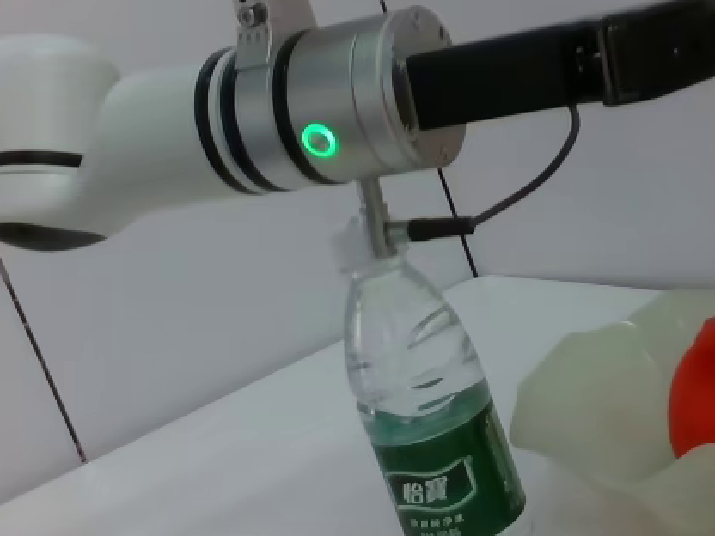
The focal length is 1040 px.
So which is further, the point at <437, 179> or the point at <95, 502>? the point at <437, 179>
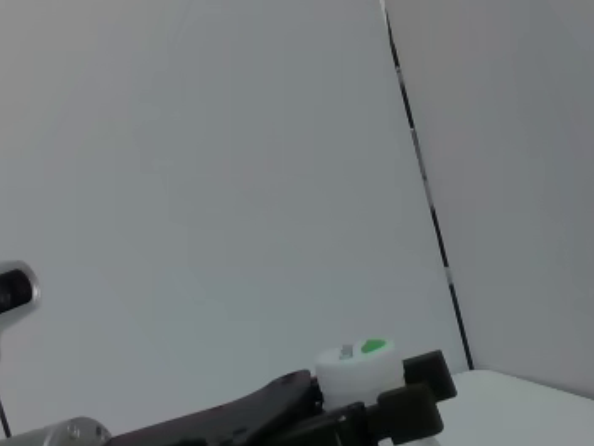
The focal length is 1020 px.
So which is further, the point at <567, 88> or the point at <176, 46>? the point at <176, 46>
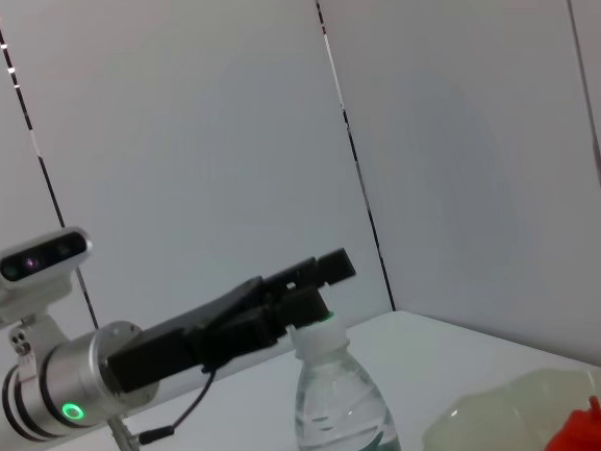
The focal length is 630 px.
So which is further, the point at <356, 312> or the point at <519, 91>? the point at <356, 312>
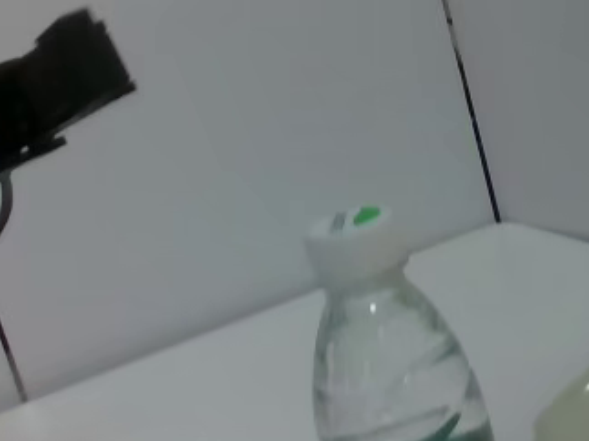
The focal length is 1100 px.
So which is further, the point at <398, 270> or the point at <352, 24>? the point at <352, 24>
